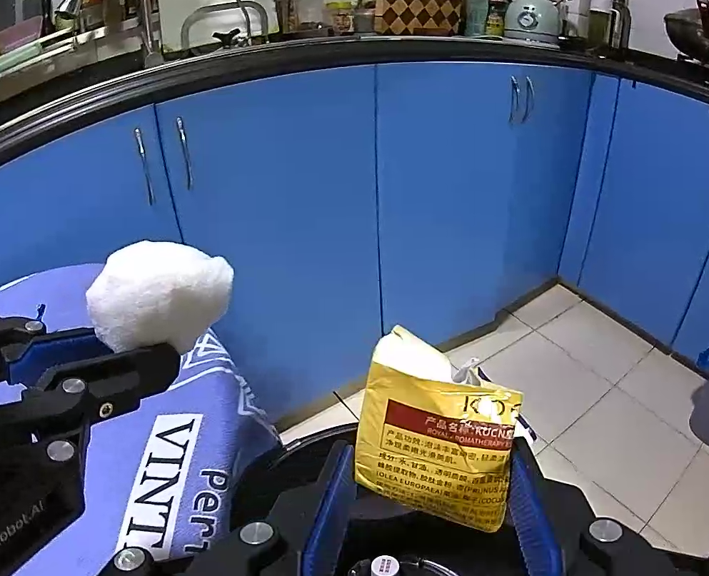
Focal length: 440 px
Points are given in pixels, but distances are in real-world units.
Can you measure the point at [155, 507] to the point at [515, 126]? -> 38.4 in
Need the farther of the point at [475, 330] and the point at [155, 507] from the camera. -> the point at [475, 330]
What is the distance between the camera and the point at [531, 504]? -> 3.1 in
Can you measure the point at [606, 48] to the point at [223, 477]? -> 64.4 in
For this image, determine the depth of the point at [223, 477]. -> 8.8 in
